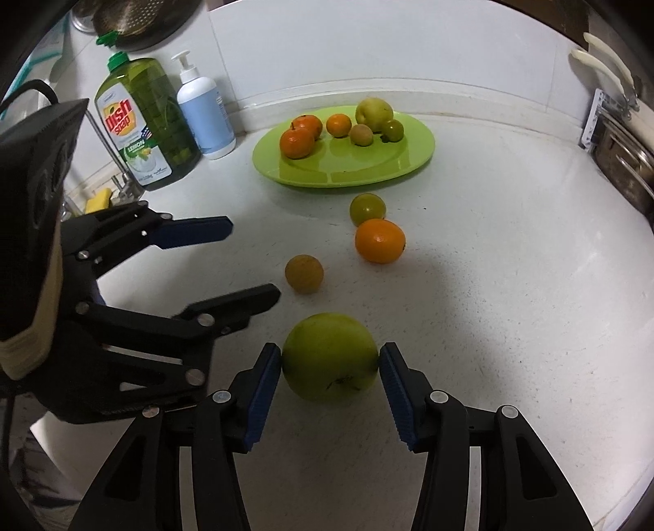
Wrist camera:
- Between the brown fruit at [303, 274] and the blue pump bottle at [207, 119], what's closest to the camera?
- the brown fruit
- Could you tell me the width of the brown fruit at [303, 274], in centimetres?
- approximately 2.7 centimetres
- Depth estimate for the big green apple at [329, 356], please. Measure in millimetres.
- approximately 101 millimetres
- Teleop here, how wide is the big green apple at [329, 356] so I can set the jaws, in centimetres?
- approximately 4.4 centimetres
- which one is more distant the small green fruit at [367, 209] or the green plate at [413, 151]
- the green plate
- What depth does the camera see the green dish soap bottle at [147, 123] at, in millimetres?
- approximately 224 millimetres
